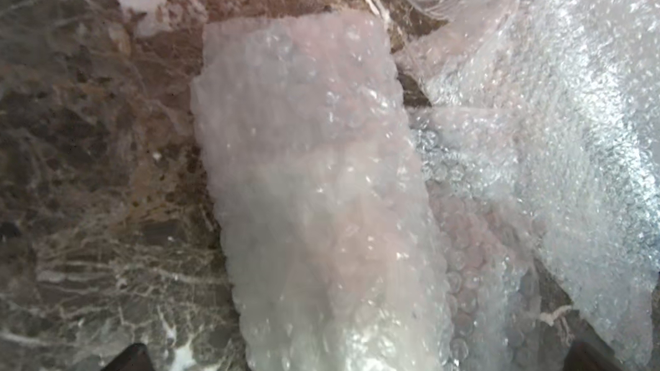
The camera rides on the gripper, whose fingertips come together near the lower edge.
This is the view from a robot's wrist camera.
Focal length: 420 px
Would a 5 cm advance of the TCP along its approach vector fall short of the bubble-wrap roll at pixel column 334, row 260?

No.

